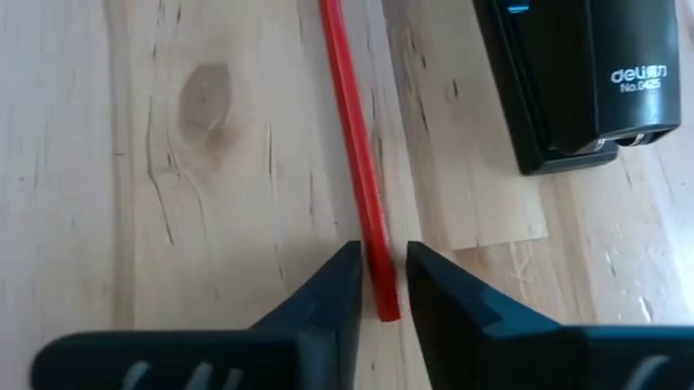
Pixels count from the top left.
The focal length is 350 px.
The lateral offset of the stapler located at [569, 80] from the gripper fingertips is 5 centimeters right.
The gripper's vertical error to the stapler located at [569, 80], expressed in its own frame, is 5 centimeters up.
